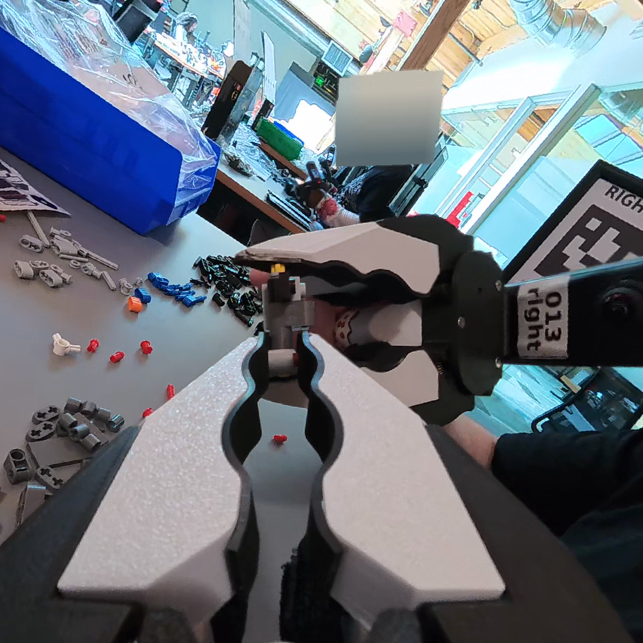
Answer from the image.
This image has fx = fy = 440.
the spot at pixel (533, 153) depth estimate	419.5 cm
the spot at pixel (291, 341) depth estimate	14.6 cm
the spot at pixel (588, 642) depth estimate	5.5 cm
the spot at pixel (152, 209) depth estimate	48.3 cm
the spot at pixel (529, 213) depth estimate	446.3 cm
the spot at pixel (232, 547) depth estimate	6.4 cm
